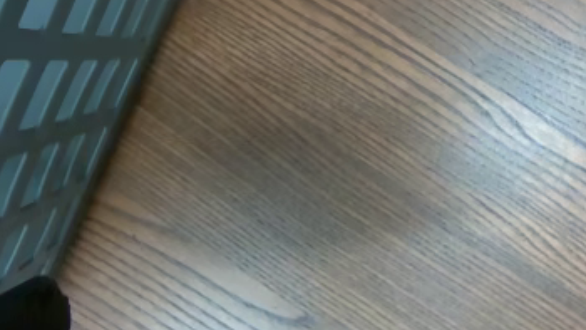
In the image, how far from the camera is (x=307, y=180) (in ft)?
0.999

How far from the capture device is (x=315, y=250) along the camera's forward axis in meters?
0.310

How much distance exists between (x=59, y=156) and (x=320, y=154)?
12.8 cm

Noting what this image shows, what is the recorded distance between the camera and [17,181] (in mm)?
210

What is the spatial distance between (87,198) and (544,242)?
252 mm

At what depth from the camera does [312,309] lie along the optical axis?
31.5 cm

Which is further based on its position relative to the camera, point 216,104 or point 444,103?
point 216,104

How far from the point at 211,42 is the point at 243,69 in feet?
0.076

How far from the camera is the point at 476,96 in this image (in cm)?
28.0

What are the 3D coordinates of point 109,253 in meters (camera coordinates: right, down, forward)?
(-0.104, 0.050, 0.334)

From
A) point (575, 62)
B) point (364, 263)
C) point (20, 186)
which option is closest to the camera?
point (20, 186)

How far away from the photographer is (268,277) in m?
0.317

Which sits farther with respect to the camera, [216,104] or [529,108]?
[216,104]

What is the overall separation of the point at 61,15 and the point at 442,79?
0.185 metres

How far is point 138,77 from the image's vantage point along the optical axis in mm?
291

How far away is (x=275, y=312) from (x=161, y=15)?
0.567ft

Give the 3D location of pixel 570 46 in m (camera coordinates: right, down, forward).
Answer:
(0.146, -0.062, 0.267)

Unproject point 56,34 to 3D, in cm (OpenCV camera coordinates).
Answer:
(-7.6, -4.2, 18.1)

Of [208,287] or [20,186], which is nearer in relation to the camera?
[20,186]

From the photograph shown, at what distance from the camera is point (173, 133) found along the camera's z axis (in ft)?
1.034

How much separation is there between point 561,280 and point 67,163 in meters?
0.254

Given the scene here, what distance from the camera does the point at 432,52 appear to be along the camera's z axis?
0.922 ft

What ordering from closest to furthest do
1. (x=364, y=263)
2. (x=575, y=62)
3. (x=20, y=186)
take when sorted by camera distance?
(x=20, y=186) → (x=575, y=62) → (x=364, y=263)
